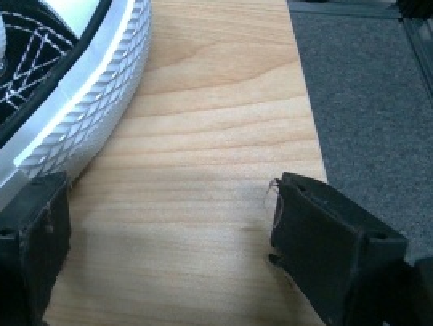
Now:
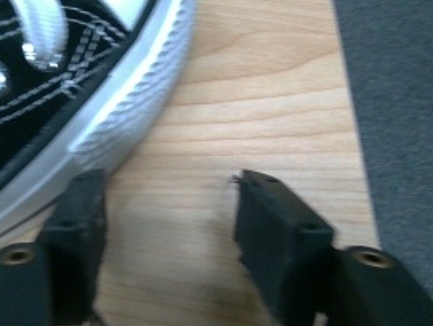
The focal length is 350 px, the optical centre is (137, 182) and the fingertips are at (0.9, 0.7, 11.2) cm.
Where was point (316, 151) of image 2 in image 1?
[279, 160]
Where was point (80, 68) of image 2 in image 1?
[24, 77]
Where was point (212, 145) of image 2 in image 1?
[174, 156]
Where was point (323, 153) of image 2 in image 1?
[285, 161]
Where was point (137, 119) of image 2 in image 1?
[91, 131]
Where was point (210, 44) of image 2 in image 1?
[170, 55]
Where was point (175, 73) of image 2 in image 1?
[130, 82]
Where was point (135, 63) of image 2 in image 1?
[88, 72]
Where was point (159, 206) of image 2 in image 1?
[119, 221]
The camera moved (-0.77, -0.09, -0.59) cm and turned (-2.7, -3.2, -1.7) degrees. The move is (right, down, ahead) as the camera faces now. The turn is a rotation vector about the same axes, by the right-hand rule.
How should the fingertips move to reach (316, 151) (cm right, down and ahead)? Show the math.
In image 1: (279, 160)
Lens distortion: small, but the shift is too small to rely on once the turn is undone
Estimated depth ≈ 13.0 cm
Right of the camera = (x − centre x) × depth ÷ focal length = (316 − 137) × 13.0 ÷ 350 = 6.6 cm
Down from the camera = (y − centre y) × depth ÷ focal length = (151 − 182) × 13.0 ÷ 350 = -1.2 cm
Offset = (right, down, depth) − fingertips = (6.6, -1.2, 13.0) − (0.9, 0.7, 11.2) = (5.7, -1.9, 1.8) cm
Is that point where the fingertips would close? no
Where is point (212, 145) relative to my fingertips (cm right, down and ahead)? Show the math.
In image 1: (174, 156)
Lens distortion: small
Without the rotation = (174, 156) rotated by (2.7, 3.2, 1.7) degrees = (195, 140)
Shift in x = 195 − 212 = -17 px
Pixels from centre = 195 − 137 = 58 px
Depth = (focal length × move right − pixels from centre × move ahead) ÷ shift = (350 × (-0.77) − 58 × (-0.59)) ÷ (-17) = (-269.5 − (-34.22)) ÷ (-17) = -235.28 ÷ (-17) = 13.8 cm
Right of the camera = (x − centre x) × depth ÷ focal length = (212 − 137) × 13.8 ÷ 350 = 3.0 cm
Down from the camera = (y − centre y) × depth ÷ focal length = (145 − 182) × 13.8 ÷ 350 = -1.5 cm
Offset = (right, down, depth) − fingertips = (3.0, -1.5, 13.8) − (0.9, 0.7, 11.2) = (2.1, -2.2, 2.6) cm
Is that point where the fingertips would close? no
